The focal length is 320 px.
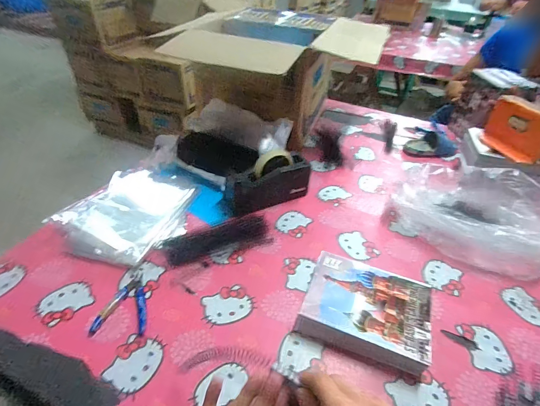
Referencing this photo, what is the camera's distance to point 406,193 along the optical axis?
2.447 feet

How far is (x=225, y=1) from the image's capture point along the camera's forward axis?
2.292 meters

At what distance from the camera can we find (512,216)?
709mm

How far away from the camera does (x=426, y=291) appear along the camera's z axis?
1.831 feet

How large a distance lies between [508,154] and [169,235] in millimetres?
868

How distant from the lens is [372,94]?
2.635m

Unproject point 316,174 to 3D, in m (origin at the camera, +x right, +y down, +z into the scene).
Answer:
(0.131, -0.080, 0.901)

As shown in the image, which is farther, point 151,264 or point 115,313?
point 151,264

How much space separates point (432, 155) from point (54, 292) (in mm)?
1013

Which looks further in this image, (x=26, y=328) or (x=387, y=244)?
(x=387, y=244)

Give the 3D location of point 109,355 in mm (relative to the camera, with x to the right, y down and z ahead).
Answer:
(-246, 233, 488)

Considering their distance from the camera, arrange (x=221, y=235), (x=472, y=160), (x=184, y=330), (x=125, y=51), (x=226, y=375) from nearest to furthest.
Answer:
(x=226, y=375) < (x=184, y=330) < (x=221, y=235) < (x=472, y=160) < (x=125, y=51)

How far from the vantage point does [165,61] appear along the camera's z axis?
77.26 inches

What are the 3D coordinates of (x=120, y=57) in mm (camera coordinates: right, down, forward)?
(-1082, -1046, 2299)

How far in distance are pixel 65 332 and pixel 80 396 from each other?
0.368 feet

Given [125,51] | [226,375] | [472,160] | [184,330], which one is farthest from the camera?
[125,51]

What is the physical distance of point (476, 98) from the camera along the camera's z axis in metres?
1.033

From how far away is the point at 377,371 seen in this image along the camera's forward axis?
494 mm

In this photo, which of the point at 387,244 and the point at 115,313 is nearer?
the point at 115,313

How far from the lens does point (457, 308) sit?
583mm

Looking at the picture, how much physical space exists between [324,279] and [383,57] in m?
1.867

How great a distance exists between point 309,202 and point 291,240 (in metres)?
0.142

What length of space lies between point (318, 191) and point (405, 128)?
0.519m
